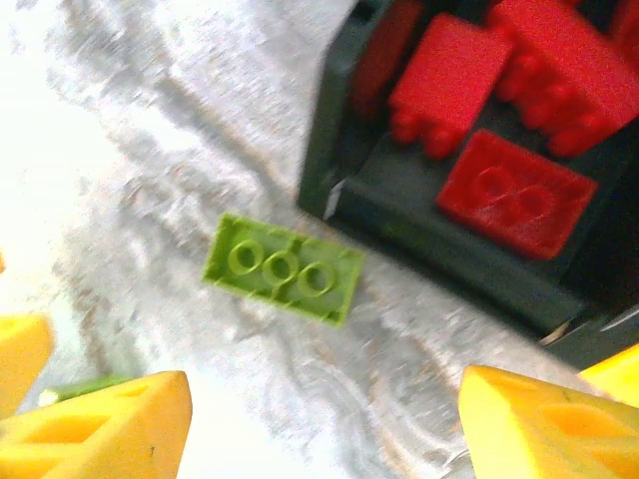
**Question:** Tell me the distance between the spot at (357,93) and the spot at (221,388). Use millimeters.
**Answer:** 146 millimeters

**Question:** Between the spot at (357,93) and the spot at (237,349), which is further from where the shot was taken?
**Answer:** The spot at (237,349)

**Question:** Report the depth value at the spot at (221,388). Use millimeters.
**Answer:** 186 millimeters

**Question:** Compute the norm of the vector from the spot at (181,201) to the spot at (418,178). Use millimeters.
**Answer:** 118 millimeters

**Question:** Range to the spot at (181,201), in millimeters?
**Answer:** 198 millimeters

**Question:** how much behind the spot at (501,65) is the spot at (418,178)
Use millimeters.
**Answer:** 32 millimeters

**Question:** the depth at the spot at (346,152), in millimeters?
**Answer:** 148 millimeters

